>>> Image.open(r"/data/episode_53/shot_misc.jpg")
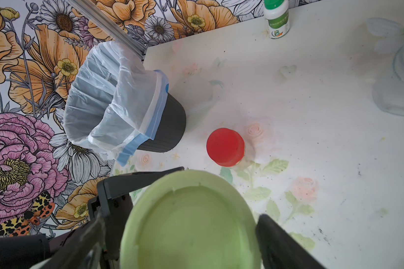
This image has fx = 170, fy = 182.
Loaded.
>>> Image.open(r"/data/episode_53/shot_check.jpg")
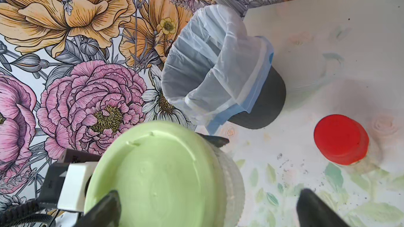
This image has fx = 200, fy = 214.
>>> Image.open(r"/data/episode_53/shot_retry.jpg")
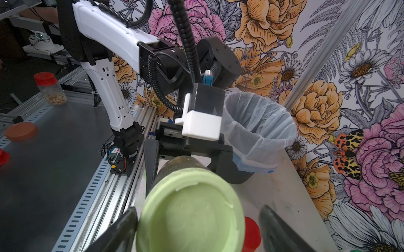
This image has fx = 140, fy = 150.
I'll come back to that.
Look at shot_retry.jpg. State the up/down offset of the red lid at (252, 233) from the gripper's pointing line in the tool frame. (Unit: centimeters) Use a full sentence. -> To bring the jaws onto the red lid at (252, 233) vertically in the wrist view, the gripper should travel 27.6 cm down.
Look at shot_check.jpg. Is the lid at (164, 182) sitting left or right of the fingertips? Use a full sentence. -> In the photo, the lid at (164, 182) is found to the left of the gripper.
